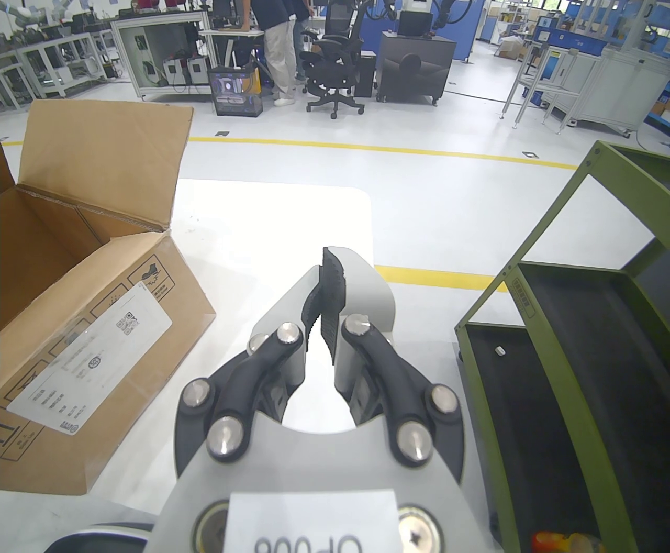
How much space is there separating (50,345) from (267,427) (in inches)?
8.29

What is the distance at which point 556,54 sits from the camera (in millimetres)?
2424

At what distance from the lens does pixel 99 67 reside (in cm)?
358.4

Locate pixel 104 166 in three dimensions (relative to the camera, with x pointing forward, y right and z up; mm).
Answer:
(263, -233, 110)

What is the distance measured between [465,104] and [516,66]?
325.2cm

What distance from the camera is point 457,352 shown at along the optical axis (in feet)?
3.132

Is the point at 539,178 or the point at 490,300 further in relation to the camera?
the point at 539,178

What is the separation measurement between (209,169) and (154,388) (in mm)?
1941

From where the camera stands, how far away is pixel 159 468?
24.9cm

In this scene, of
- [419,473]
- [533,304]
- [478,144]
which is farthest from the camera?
[478,144]

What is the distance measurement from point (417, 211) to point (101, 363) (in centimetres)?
160.7

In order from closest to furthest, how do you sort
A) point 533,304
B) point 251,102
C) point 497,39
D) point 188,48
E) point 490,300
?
point 533,304
point 490,300
point 251,102
point 188,48
point 497,39

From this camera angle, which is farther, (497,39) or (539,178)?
(497,39)

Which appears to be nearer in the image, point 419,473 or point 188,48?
point 419,473

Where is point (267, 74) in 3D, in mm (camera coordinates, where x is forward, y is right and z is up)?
(2771, -608, 2198)

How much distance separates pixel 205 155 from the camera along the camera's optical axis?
2.024m

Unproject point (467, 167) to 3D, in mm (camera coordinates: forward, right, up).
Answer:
(1904, 1146, 788)

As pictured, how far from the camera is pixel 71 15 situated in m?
3.288

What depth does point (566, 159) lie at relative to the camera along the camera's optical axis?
6.679ft

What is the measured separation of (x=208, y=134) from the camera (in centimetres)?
230.2

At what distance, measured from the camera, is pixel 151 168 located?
0.259 meters

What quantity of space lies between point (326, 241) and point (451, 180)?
1710mm

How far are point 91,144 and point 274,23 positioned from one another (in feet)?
10.102
